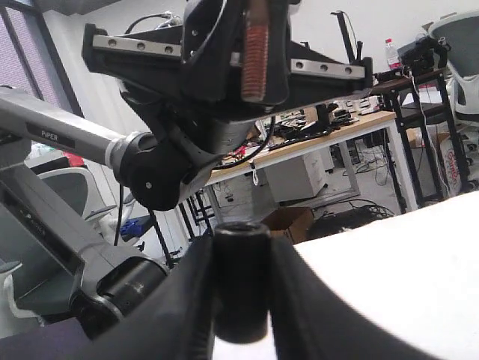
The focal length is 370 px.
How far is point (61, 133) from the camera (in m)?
0.390
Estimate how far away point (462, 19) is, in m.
1.942
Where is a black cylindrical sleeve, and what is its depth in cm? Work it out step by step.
Location: (241, 301)
Edge pixels: (241, 221), (241, 343)
Span in the image = 343 - 221 = 122 px
True span: about 3.4 cm
Distance from the camera = focal length * true span / span in the image = 370 * 3.4 / 122 = 10.3 cm
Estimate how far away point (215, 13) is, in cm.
18.8
